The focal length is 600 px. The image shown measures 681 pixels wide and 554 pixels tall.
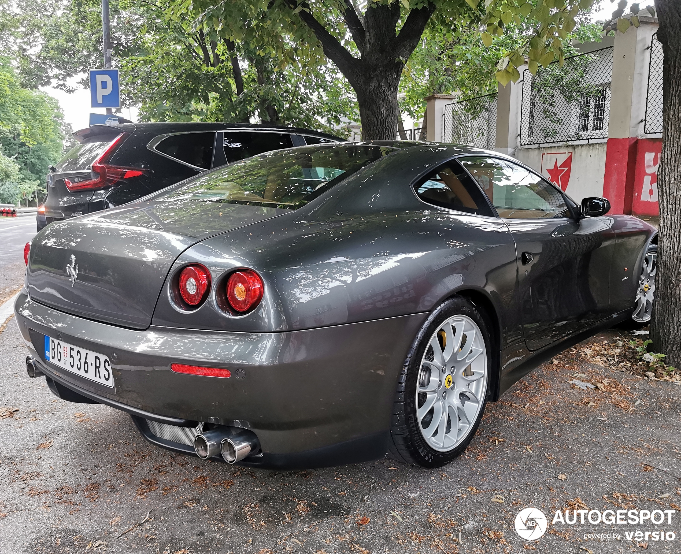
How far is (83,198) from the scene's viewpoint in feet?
20.2

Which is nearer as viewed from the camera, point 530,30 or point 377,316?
point 377,316

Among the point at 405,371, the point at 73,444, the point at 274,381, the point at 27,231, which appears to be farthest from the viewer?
the point at 27,231

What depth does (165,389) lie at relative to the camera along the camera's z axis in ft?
6.69

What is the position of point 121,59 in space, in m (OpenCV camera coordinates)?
(-6.32, -6.27, 17.19)

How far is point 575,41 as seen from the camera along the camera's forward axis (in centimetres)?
2161

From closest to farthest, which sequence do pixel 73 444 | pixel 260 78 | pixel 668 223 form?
pixel 73 444, pixel 668 223, pixel 260 78

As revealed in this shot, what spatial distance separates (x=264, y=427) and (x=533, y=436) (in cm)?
153

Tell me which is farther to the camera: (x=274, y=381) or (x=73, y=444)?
(x=73, y=444)

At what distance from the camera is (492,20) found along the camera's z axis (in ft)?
15.0

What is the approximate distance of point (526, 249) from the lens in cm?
298

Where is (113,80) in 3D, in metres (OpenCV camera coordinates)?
(-4.15, -3.59, 10.87)

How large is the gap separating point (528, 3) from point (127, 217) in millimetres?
2990

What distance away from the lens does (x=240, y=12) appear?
7.40 meters

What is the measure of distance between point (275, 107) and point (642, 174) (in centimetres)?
713

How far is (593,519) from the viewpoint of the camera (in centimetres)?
221

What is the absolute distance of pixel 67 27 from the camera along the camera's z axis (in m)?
25.9

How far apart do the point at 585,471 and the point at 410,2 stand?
6274mm

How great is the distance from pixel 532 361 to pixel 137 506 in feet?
6.67

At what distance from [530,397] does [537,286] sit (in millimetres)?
767

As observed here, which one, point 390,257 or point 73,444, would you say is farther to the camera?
point 73,444

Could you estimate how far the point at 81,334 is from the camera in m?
2.24

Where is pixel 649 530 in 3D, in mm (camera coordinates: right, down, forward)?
(1110, 911, 2145)
